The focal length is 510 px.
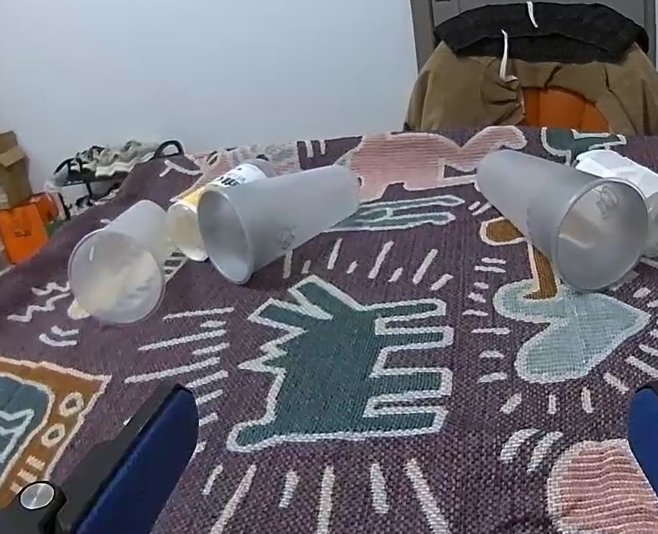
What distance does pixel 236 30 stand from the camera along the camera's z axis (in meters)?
1.801

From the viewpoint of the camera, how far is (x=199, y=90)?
6.424 ft

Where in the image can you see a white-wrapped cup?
(646, 185)

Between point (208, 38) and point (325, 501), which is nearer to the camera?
point (325, 501)

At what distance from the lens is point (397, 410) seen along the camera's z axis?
0.290 meters

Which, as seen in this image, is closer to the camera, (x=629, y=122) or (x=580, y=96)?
(x=629, y=122)

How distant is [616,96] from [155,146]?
1.768 meters

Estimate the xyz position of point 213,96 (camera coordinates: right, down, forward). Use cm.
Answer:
(-48.3, -67.7, 195.9)

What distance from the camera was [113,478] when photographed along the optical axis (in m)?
0.080

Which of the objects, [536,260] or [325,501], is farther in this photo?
[536,260]

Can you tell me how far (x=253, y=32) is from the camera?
1792 millimetres

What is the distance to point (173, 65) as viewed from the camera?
6.314 ft

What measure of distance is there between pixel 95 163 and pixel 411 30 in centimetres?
139.4

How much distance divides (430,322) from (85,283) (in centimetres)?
28.8

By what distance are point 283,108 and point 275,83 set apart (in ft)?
0.342

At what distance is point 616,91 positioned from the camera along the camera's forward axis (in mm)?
908

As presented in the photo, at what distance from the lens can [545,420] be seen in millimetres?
254

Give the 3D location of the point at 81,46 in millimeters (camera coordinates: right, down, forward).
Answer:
(-1151, -955, 1959)
